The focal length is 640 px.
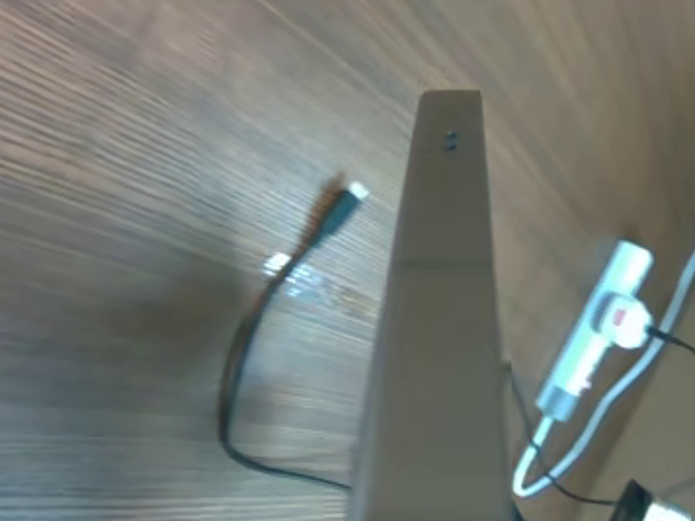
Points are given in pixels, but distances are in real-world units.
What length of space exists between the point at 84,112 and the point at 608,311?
526mm

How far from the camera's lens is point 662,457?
0.904 metres

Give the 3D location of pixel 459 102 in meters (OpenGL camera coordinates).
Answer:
(0.024, 0.034, -0.136)

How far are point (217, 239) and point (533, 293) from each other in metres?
0.330

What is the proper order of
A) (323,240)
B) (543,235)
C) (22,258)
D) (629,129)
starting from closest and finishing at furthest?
(22,258), (323,240), (543,235), (629,129)

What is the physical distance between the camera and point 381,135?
0.343 meters

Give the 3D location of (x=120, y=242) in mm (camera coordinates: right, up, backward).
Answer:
(-88, 6, -268)

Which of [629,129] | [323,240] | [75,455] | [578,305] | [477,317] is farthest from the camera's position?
[578,305]

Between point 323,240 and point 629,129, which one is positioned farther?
point 629,129

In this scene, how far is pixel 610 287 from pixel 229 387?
44.9 cm

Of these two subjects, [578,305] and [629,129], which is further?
[578,305]

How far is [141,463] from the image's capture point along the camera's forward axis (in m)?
0.315

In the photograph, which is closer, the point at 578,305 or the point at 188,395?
the point at 188,395

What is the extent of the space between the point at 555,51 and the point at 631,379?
1.981 ft

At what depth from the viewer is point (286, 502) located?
40.6 cm

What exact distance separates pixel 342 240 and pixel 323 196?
0.033 meters

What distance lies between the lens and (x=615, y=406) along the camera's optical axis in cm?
86.0

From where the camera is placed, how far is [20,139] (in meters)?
0.230

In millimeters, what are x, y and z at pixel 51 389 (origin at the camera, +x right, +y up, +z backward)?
(-116, -52, -271)

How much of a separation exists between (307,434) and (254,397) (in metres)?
0.059

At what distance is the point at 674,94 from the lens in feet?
1.953

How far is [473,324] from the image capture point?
0.079 metres

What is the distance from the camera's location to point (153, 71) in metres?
0.251
